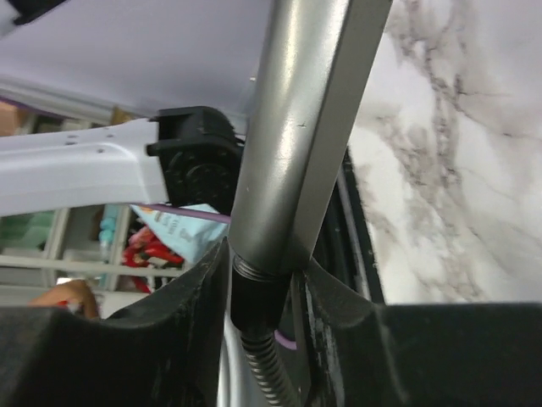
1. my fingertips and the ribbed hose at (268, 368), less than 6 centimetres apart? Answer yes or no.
Yes.
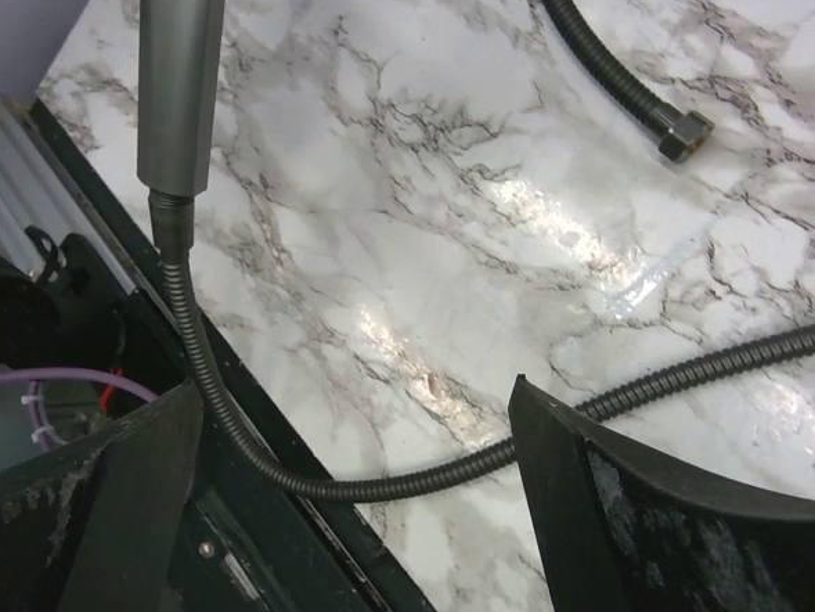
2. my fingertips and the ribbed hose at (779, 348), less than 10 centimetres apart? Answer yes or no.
No.
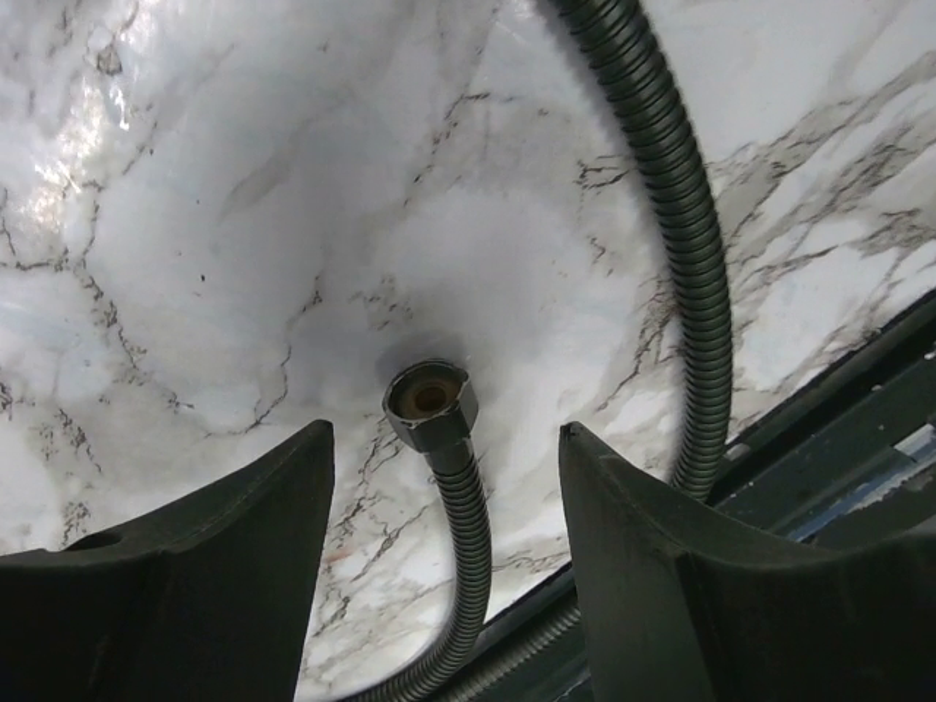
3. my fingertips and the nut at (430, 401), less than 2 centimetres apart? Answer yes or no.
Yes.
